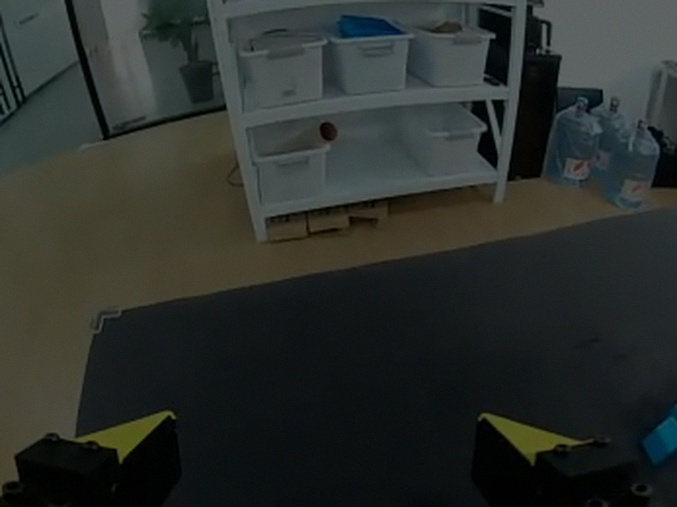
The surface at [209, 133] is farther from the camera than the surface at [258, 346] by 2.2 m.
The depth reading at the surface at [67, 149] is 2.8 m.
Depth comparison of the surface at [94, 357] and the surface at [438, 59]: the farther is the surface at [438, 59].
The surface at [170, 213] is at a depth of 1.9 m.
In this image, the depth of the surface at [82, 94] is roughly 2.5 m.
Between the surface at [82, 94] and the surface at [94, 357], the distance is 3.1 m.
